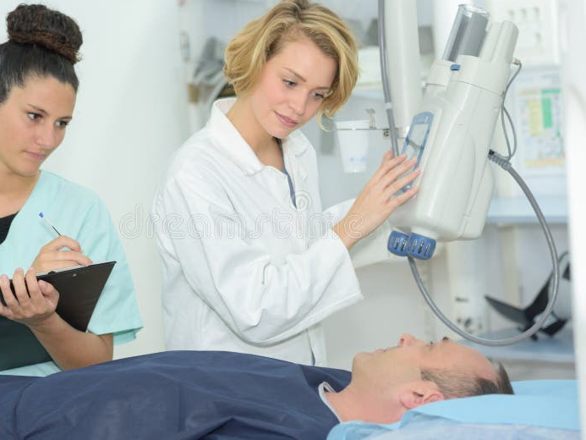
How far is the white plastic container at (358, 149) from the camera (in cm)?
268.5
